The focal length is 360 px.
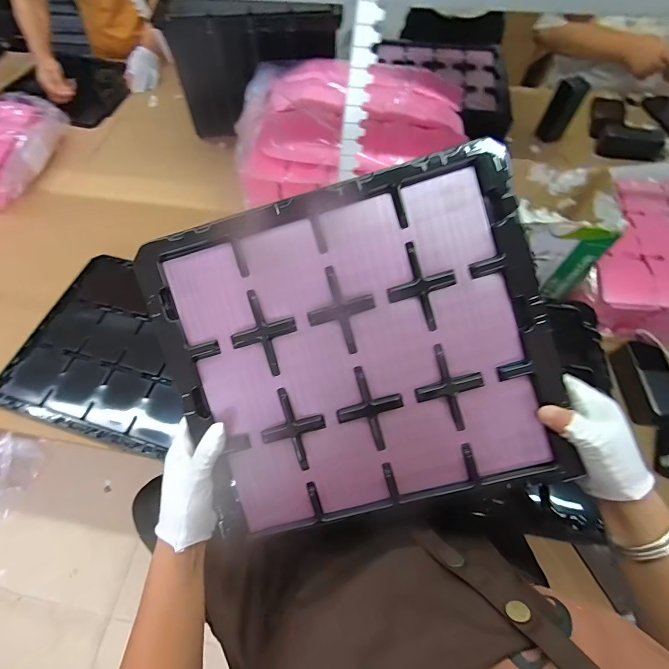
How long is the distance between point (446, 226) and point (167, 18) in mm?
839

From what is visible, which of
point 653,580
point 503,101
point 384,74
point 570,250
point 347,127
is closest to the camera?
point 653,580

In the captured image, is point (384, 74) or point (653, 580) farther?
point (384, 74)

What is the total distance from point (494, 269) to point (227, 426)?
1.019 ft

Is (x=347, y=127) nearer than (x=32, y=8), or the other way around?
(x=347, y=127)

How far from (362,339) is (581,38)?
1.46 meters

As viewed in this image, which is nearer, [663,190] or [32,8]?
[663,190]

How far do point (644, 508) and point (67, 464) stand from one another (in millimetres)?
1538

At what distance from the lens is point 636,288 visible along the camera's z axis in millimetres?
682

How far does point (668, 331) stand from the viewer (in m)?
0.66

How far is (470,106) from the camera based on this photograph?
3.247 ft

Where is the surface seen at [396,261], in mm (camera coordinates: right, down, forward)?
(59, -71, 361)

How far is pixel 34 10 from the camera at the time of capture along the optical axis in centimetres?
97.9

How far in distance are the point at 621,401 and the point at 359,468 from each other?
1.719ft

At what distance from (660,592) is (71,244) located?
3.556 ft

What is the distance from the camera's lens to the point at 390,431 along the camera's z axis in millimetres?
375

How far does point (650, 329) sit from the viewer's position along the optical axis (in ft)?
2.21

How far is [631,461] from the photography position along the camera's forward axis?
0.34 metres

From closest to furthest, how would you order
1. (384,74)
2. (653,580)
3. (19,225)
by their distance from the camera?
1. (653,580)
2. (384,74)
3. (19,225)

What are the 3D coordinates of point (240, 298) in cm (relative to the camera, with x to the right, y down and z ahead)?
(-9.7, -3.6, 36.5)

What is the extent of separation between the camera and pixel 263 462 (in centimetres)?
37.7

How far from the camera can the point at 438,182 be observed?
1.168 feet

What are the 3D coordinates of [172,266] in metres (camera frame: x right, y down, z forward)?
(-0.166, -0.068, 0.358)
